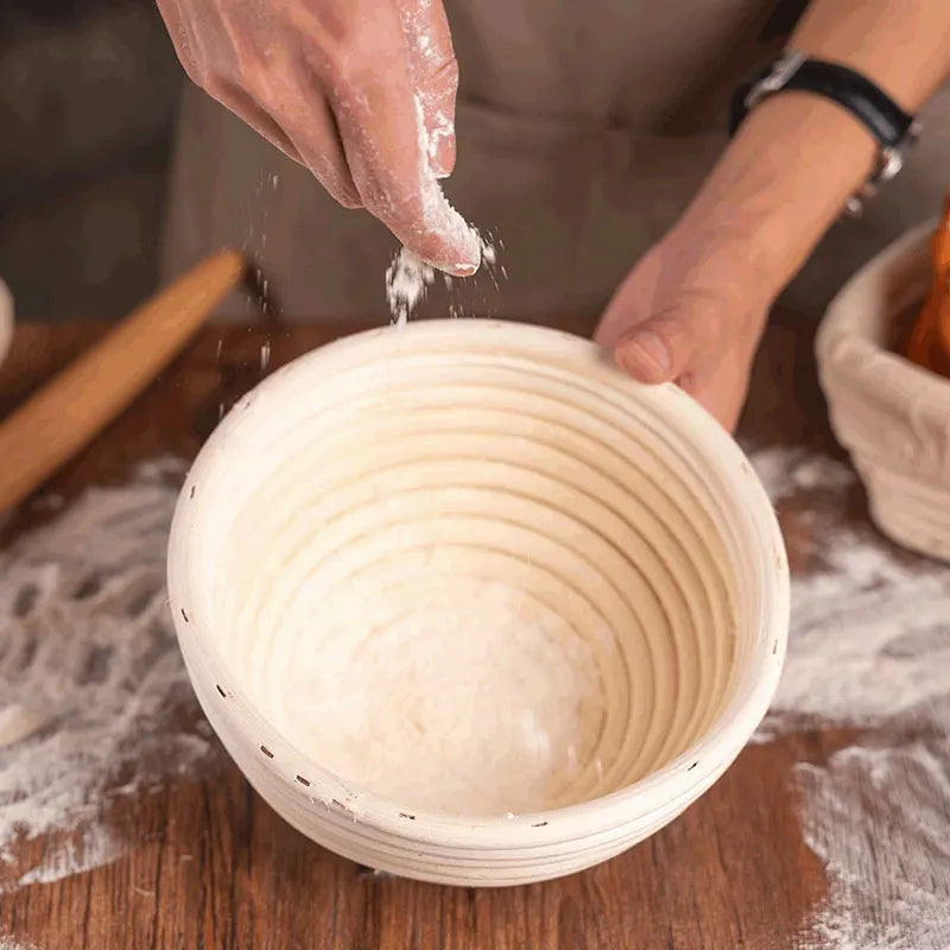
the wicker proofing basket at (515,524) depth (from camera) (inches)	27.0
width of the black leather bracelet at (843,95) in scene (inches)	2.5
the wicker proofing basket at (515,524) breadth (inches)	8.3
